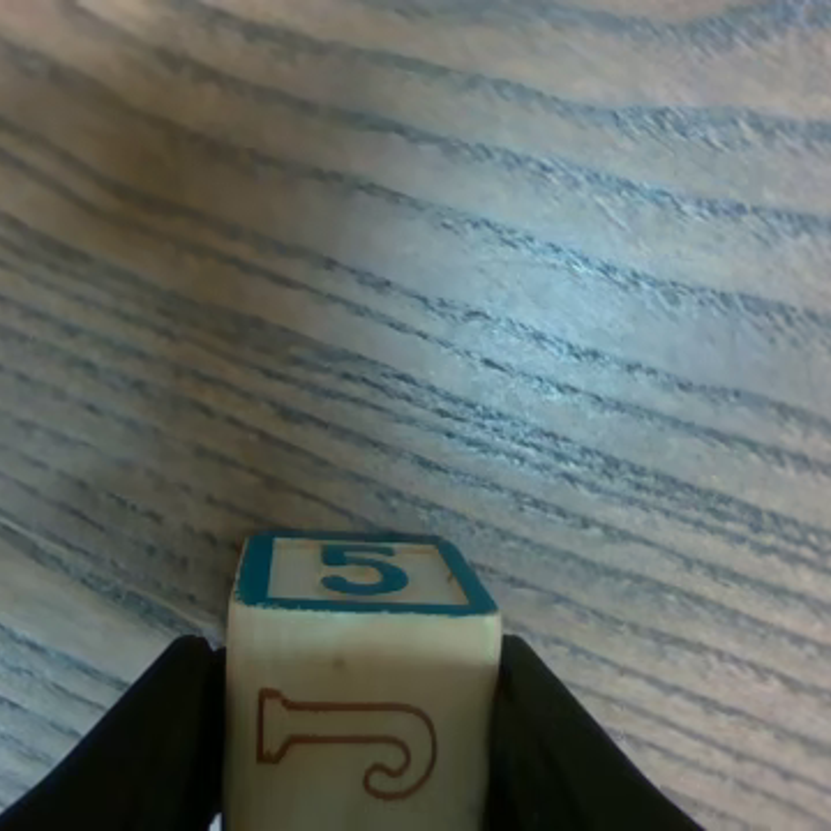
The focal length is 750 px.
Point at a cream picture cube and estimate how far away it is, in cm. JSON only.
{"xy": [365, 624], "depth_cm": 8.0}
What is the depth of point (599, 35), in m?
0.103
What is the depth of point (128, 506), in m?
0.107
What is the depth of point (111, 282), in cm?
10.4
